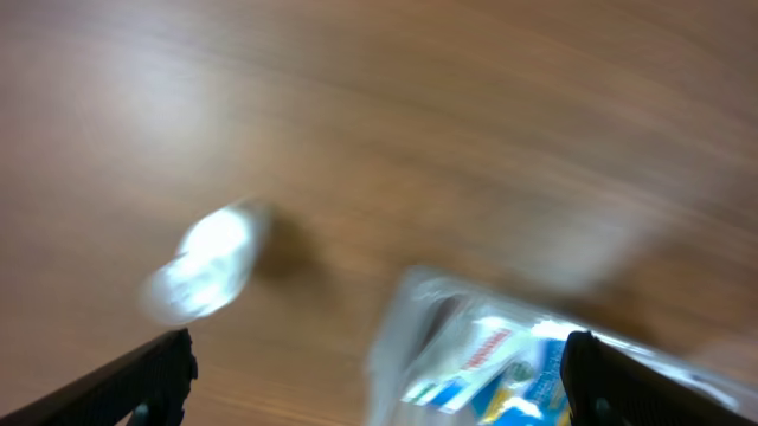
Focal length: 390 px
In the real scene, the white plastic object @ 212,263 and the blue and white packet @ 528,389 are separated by 279 millimetres, point to point.
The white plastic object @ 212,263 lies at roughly 204 millimetres from the camera.
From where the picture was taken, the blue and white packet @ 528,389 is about 328 millimetres away.
